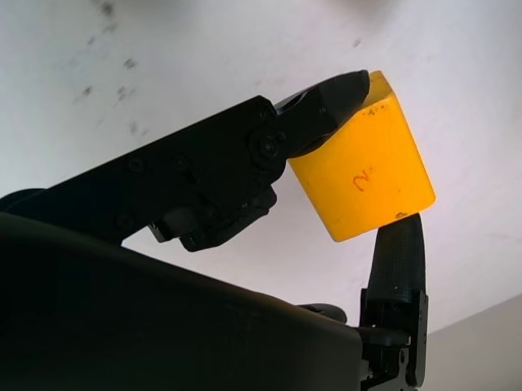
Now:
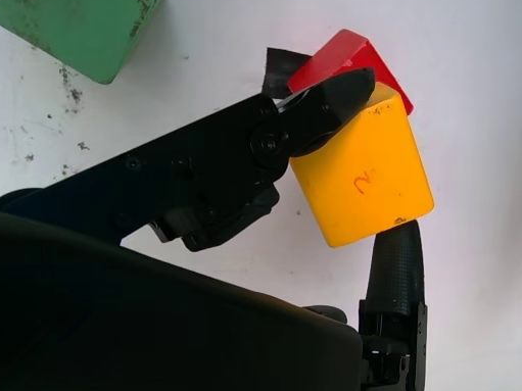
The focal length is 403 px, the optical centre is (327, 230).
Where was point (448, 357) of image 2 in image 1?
[492, 183]
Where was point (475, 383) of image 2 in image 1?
[517, 201]
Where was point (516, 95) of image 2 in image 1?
out of view
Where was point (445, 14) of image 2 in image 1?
out of view
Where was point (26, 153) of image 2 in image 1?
[82, 88]
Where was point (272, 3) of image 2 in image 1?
out of view
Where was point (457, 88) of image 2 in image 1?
out of view
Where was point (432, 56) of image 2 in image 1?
out of view
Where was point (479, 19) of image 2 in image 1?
out of view
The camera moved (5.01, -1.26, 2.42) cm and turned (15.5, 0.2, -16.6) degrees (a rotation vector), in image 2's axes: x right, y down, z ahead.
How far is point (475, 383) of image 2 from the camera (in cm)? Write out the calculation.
In image 1: (517, 201)
Lens distortion: small
With the camera's turn undone = (517, 201) rotated by (-15.5, -0.2, 16.6) degrees = (506, 368)
Disparity in x = 506 − 475 = 31 px
Pixels from centre = 506 − 327 = 179 px
Depth = (focal length × move right − pixels from centre × move ahead) ÷ disparity = (403 × 5.01 − 179 × 2.42) ÷ 31 = (2019.03 − 433.18) ÷ 31 = 1585.85 ÷ 31 = 51.2 cm
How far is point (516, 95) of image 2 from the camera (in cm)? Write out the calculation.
In image 1: out of view, so can't triangulate
Estimated depth ≈ 29.2 cm
